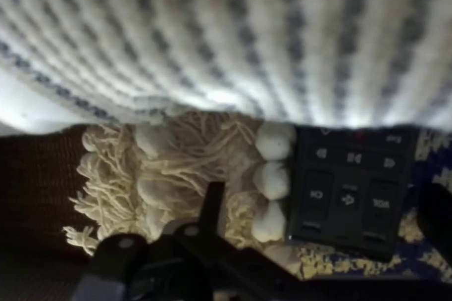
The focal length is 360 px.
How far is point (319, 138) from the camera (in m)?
0.153
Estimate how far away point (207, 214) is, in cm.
12.7
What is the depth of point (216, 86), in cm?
6.6
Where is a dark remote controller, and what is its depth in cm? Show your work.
Location: (352, 163)
Endpoints: (292, 172), (404, 195)
Size in pixels = √((404 − 292)² + (195 − 172)²) = 114 px
Real size ≈ 4.7 cm
Depth = focal length × real size ÷ size in pixels = 360 × 4.7 ÷ 114 = 14.8 cm
